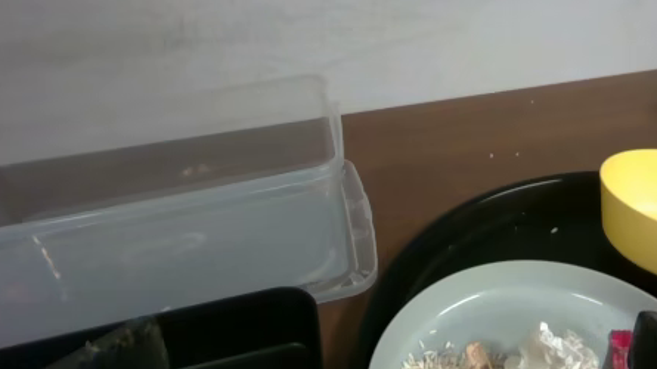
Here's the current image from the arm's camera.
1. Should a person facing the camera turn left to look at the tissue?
yes
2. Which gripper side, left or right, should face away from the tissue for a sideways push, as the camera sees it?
left
